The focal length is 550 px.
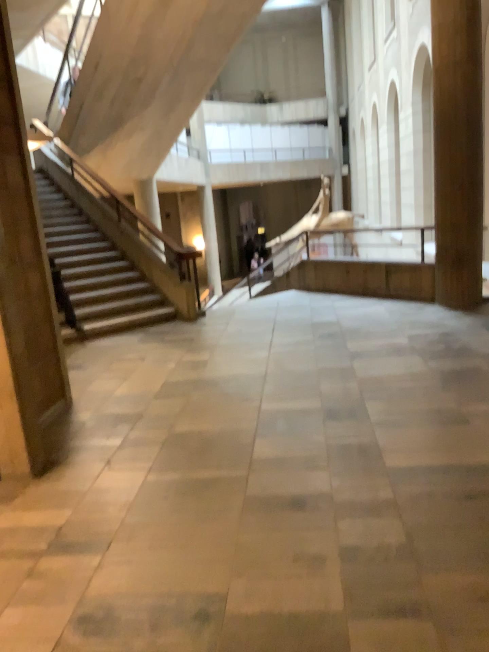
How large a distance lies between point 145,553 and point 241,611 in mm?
599

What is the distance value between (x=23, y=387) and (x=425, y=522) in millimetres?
2299

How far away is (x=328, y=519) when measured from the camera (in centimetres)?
262

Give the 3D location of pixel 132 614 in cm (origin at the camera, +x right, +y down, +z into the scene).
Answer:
(-43, 115, 212)

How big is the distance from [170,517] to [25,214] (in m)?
2.52

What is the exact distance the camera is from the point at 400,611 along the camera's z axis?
2016 mm

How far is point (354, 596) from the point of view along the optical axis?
2.11 metres

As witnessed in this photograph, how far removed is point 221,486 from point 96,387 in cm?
216

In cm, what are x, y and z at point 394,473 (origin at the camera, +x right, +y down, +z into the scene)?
(82, 84, 297)

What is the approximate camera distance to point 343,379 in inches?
180

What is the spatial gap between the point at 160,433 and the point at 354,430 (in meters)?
1.32

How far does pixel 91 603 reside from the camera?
7.20ft

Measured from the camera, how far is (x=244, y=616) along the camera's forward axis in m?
2.06

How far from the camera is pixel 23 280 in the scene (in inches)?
148

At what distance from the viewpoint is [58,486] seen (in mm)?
3164

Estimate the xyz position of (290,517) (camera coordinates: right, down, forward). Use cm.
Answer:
(23, 97, 267)

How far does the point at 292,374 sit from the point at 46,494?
93.7 inches

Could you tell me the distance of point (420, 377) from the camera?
14.5 ft
